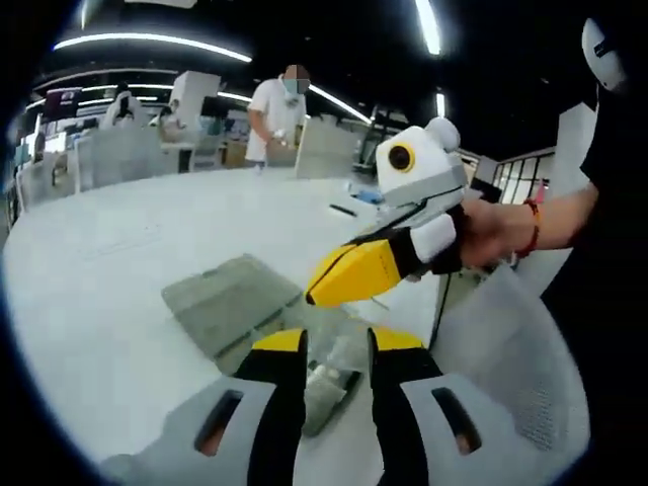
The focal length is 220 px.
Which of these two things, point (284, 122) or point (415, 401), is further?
point (284, 122)

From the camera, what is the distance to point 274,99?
1.300 m

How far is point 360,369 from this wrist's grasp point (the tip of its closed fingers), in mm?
117

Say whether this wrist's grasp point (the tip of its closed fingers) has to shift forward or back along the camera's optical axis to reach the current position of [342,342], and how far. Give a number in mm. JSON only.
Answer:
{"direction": "forward", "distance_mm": 100}

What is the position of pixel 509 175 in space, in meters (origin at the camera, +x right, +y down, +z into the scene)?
(4.442, -1.500, 3.918)

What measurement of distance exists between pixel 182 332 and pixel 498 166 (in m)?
6.612

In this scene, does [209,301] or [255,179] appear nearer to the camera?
[209,301]

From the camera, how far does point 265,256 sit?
41.7 centimetres

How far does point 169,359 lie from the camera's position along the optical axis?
0.160m

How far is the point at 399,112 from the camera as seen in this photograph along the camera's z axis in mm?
4492

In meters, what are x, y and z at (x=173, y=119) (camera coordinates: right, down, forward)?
(-2.691, -1.935, 2.468)

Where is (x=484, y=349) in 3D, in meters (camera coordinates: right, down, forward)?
(0.194, 0.147, 0.196)

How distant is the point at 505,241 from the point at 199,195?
0.813 meters

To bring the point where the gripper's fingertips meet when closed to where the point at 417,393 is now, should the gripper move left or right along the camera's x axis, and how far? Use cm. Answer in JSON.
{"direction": "right", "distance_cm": 3.1}

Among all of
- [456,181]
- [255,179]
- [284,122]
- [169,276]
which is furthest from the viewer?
[284,122]

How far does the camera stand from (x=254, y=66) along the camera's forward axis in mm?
3402

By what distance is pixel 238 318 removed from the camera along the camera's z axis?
0.736ft

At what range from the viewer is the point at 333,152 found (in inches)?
55.36

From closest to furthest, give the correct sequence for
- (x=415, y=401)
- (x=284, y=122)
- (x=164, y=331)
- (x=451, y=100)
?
(x=415, y=401) → (x=164, y=331) → (x=284, y=122) → (x=451, y=100)

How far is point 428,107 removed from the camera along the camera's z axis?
384.3 centimetres

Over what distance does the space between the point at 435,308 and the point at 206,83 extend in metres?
5.152

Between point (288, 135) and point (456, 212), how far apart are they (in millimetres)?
1569

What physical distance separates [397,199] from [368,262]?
0.344 ft

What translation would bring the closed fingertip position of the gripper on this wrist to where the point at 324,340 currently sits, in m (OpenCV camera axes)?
(-0.008, 0.069, 0.099)

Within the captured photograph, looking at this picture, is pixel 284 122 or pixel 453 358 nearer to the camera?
pixel 453 358

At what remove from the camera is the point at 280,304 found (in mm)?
268

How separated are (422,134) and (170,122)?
13.247 ft
